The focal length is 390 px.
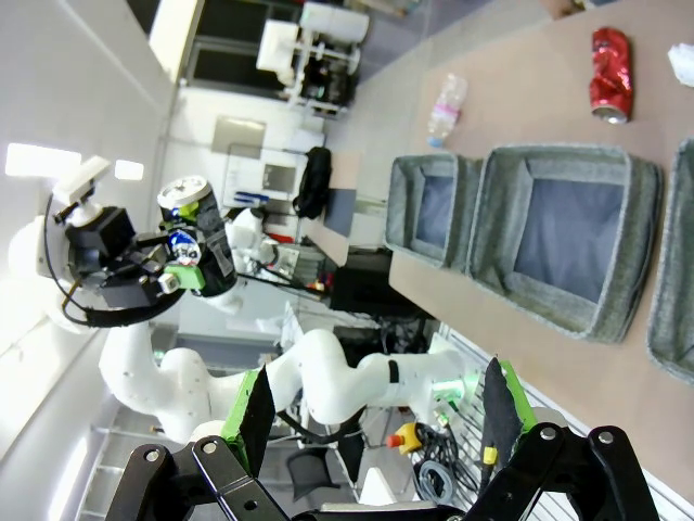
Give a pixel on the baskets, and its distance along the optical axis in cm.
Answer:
(564, 294), 49.9 cm

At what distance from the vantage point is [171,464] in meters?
0.106

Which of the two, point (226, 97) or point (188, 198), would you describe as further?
point (226, 97)

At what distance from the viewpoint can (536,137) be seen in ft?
1.914

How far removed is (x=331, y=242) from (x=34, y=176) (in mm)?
1896

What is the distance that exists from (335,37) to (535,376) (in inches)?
195.35

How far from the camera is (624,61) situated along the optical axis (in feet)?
1.216

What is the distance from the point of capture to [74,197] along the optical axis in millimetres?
326

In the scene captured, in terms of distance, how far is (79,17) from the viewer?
1.870 meters

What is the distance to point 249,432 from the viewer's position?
128 mm

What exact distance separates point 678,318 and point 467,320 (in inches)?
17.79

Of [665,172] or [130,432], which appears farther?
[130,432]

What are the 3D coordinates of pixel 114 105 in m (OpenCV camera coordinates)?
(-2.175, -1.548, 3.104)

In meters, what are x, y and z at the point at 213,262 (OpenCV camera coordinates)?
(-0.124, -0.007, 0.362)

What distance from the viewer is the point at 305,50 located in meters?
4.490

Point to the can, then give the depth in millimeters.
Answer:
(185, 244), 353 millimeters

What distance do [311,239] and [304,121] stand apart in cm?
391.7

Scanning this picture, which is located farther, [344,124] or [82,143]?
[344,124]

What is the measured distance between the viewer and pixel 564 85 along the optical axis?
512mm
